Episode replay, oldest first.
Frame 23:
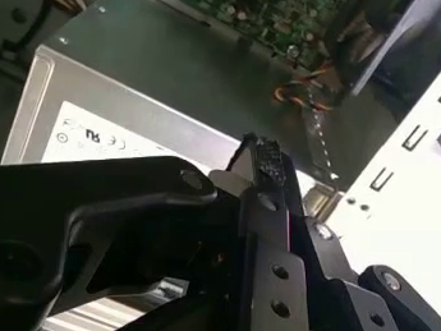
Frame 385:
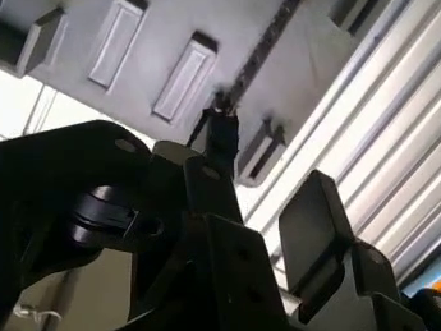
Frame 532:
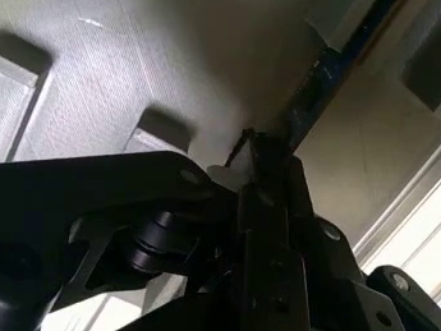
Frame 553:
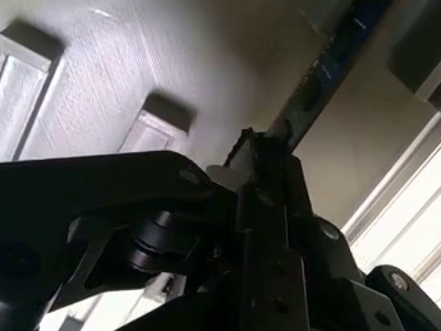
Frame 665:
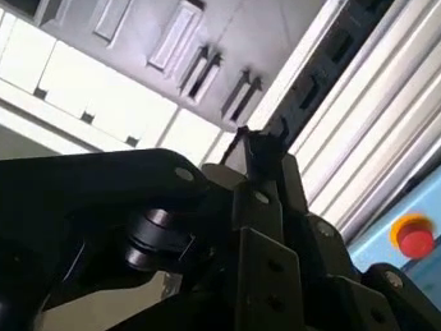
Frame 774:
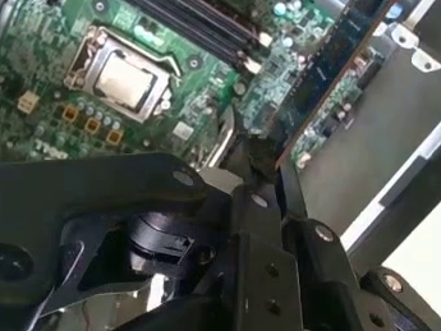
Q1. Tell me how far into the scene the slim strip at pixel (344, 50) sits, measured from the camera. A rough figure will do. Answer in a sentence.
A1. The slim strip at pixel (344, 50) sits about 14 cm away.

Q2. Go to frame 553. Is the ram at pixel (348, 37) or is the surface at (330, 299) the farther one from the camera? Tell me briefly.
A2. The ram at pixel (348, 37), I'd say.

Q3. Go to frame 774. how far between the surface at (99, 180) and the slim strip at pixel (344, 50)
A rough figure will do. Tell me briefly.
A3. Somewhere around 8 cm.

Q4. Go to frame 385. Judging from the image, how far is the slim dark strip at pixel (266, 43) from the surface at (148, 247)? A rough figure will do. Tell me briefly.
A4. Estimated: 22 cm.

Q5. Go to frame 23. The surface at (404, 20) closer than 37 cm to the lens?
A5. Yes

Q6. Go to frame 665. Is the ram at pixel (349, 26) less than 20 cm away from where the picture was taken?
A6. Yes

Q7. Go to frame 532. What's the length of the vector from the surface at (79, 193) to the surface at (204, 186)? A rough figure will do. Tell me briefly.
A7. Straight line: 3 cm.

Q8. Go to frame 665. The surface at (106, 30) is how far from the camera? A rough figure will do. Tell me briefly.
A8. Close to 36 cm.

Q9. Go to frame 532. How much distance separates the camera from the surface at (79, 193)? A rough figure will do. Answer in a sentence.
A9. I'd say 9 cm.

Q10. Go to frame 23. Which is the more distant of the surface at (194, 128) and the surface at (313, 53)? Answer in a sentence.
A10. My answer is the surface at (313, 53).

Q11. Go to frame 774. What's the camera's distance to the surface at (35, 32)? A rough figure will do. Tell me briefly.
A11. Approximately 37 cm.

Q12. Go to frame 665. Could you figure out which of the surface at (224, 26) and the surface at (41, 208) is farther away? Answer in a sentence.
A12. The surface at (224, 26) is the more distant one.

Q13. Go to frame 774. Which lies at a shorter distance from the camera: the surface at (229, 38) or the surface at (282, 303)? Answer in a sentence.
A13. The surface at (282, 303) is nearer.

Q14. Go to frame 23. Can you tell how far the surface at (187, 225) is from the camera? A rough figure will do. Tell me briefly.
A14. Estimated at 11 cm.

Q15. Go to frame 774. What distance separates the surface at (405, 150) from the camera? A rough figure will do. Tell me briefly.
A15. Roughly 29 cm.

